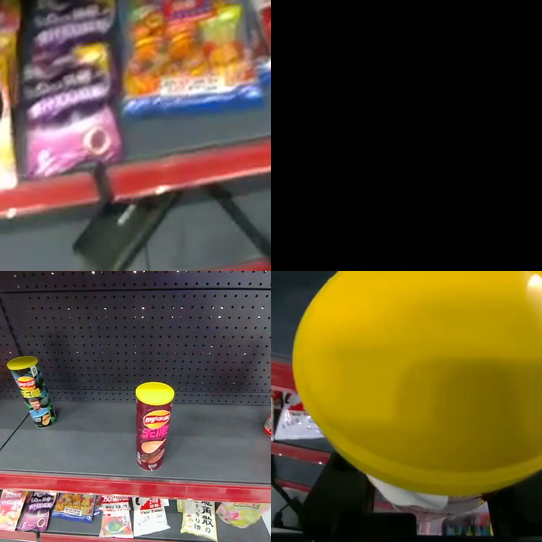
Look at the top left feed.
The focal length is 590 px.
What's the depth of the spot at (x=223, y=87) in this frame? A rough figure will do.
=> Seen from the camera, the spot at (x=223, y=87) lies at a depth of 0.64m.
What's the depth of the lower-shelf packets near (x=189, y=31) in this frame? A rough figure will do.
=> Seen from the camera, the lower-shelf packets near (x=189, y=31) lies at a depth of 0.67m.
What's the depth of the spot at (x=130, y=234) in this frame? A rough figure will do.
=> Seen from the camera, the spot at (x=130, y=234) lies at a depth of 0.98m.
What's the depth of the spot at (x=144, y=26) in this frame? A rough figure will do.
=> Seen from the camera, the spot at (x=144, y=26) lies at a depth of 0.68m.
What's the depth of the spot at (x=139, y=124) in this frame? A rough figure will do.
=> Seen from the camera, the spot at (x=139, y=124) lies at a depth of 0.66m.
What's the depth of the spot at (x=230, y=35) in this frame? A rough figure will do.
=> Seen from the camera, the spot at (x=230, y=35) lies at a depth of 0.67m.
